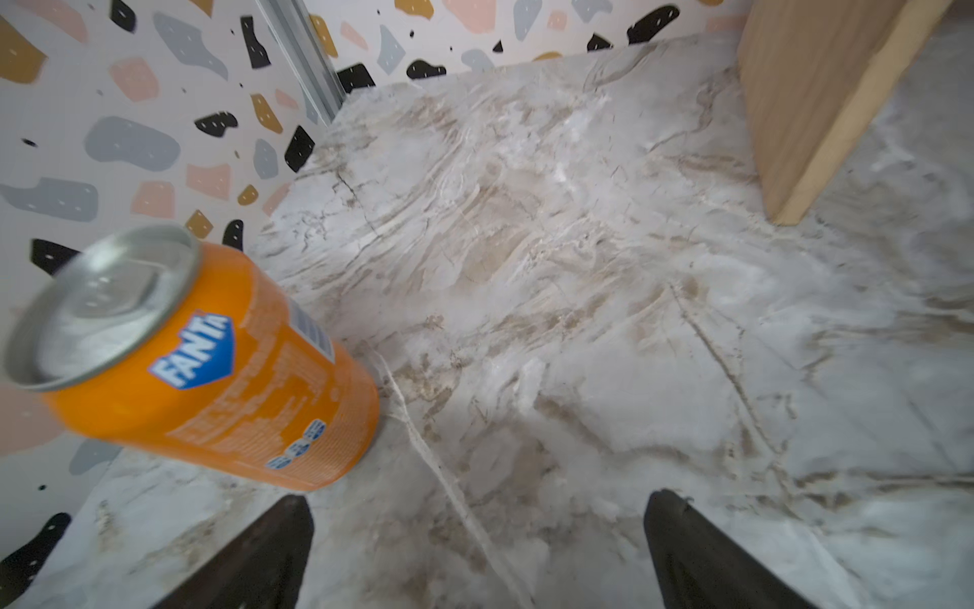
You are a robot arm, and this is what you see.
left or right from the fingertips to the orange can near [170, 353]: Left.
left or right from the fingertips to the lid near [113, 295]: Left.
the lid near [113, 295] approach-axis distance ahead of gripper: 27 millimeters.
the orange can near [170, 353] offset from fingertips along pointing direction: 15 millimeters.
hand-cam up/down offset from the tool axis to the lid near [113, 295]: Up 50 millimeters.
